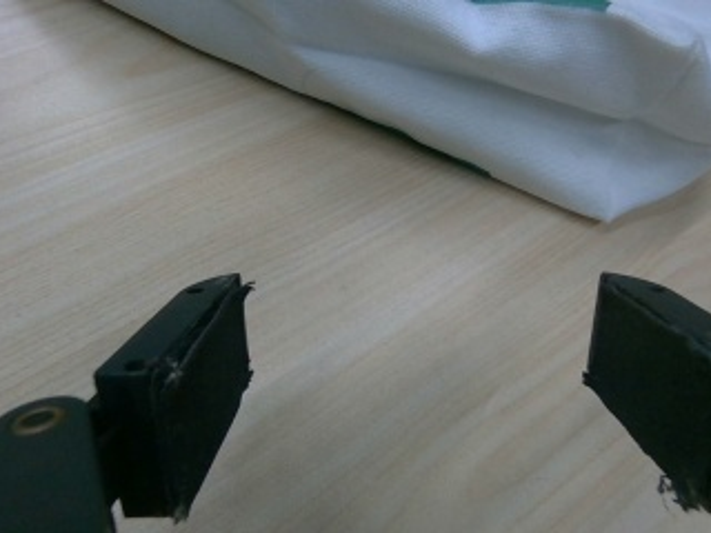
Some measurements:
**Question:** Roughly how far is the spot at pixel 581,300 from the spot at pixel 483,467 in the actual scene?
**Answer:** Measured in 3D, the distance from the spot at pixel 581,300 to the spot at pixel 483,467 is 6.0 centimeters.

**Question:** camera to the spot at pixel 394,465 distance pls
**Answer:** From the look of it, the spot at pixel 394,465 is 11.8 centimeters from the camera.

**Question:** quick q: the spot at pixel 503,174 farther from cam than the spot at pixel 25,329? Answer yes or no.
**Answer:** Yes.

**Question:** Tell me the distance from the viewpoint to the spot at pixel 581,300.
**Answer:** The scene depth at the spot at pixel 581,300 is 14.3 centimeters.

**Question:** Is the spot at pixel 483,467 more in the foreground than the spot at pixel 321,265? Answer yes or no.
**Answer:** Yes.

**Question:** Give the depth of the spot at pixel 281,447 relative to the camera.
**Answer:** The range from the camera to the spot at pixel 281,447 is 11.8 centimeters.

